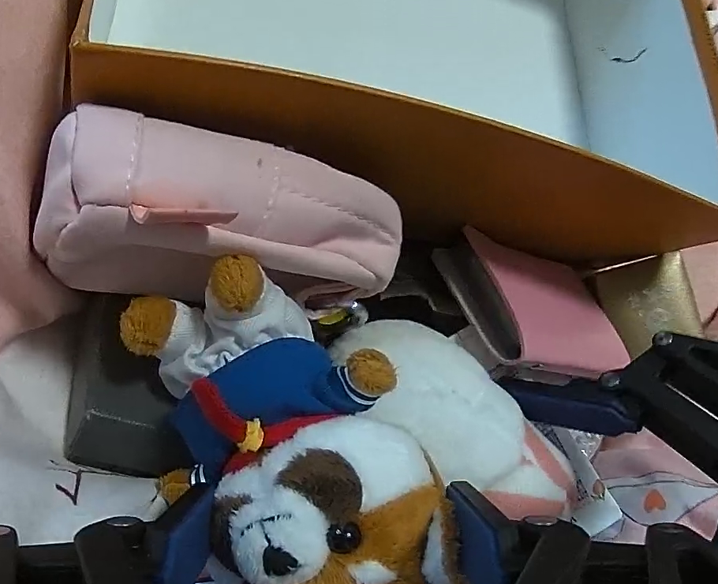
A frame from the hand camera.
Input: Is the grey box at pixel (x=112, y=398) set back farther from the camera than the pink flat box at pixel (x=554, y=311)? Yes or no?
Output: no
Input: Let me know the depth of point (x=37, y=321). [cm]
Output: 18.3 centimetres
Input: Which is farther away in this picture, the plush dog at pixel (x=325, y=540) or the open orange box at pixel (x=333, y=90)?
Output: the open orange box
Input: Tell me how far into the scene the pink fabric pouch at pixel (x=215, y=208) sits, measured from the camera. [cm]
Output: 14.7 centimetres
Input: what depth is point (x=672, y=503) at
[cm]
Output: 23.6 centimetres
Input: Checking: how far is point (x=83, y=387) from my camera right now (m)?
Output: 0.162 metres
